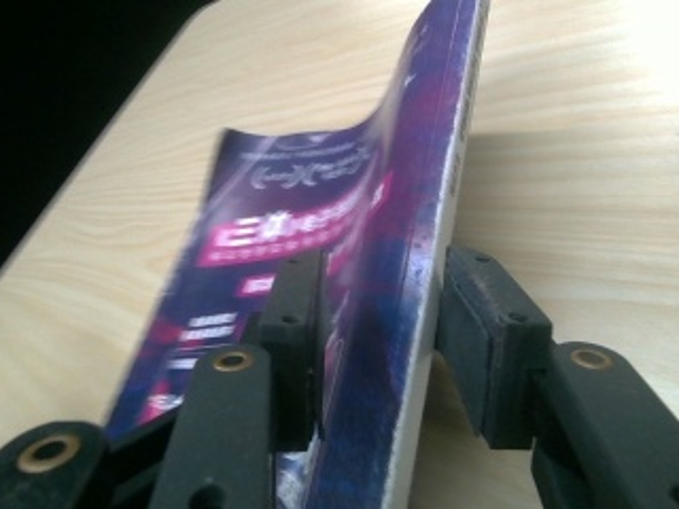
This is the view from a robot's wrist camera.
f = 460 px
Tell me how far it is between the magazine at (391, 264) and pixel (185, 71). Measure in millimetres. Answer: Approximately 440 mm
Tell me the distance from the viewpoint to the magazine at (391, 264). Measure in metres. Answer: Approximately 0.098 m
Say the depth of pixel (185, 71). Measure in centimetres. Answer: Approximately 46.1 cm
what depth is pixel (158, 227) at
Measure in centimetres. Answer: Approximately 31.0 cm
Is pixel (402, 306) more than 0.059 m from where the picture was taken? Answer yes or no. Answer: Yes
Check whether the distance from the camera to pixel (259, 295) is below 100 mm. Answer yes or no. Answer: No
